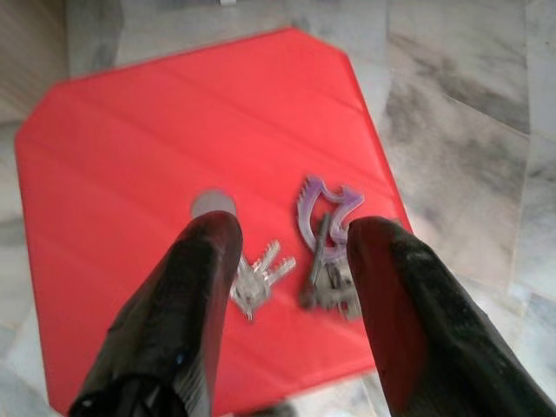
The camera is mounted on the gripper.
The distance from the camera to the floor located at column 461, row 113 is 75 cm.
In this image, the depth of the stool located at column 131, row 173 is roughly 26 cm.
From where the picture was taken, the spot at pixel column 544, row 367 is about 64 cm away.
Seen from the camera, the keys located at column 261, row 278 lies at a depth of 24 cm.
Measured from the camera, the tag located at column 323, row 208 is 25 cm away.
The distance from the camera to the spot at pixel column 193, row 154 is 26 cm.
